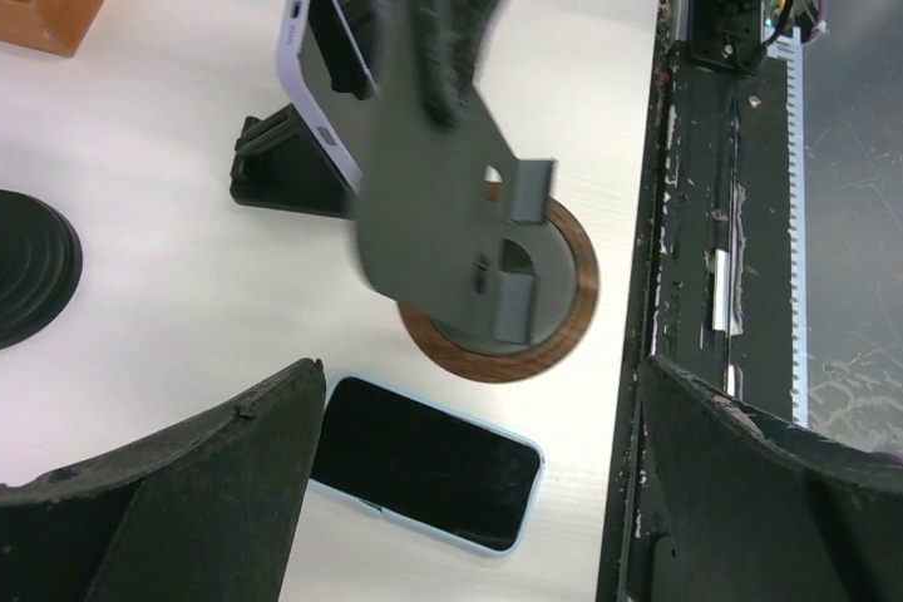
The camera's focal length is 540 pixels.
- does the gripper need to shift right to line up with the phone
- No
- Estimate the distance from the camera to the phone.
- It's roughly 13.8 inches from the lens.
